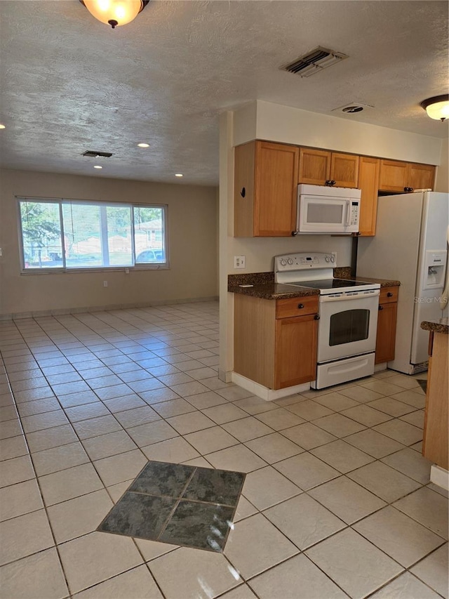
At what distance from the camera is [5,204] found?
19.6 ft

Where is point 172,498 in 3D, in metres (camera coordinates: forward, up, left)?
(1.97, -1.03, 0.27)

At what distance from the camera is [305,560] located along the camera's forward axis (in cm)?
158

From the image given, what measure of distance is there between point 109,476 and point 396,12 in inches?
110

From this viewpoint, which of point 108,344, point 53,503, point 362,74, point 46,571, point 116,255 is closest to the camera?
point 46,571

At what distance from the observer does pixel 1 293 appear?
20.1 ft

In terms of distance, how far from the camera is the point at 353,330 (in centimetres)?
346

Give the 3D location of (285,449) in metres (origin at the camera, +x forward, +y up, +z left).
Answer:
(2.41, -0.96, -0.39)

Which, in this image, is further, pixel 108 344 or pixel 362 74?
pixel 108 344

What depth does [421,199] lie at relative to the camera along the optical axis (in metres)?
3.53

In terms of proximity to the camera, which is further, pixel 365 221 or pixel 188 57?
pixel 365 221

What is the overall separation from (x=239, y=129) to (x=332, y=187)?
3.28ft

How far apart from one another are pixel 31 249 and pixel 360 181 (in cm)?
525

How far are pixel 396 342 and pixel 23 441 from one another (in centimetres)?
340

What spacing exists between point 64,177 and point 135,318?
2655mm

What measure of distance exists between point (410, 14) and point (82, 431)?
121 inches

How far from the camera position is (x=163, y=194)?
737cm

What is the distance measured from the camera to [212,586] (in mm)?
1463

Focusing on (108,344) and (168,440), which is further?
(108,344)

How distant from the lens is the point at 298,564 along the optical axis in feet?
5.12

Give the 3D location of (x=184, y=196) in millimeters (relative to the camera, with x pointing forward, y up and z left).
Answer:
(7633, 2066, 800)

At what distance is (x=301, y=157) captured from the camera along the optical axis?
10.7 ft

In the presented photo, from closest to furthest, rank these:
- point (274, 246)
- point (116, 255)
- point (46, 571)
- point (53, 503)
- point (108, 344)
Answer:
point (46, 571) → point (53, 503) → point (274, 246) → point (108, 344) → point (116, 255)
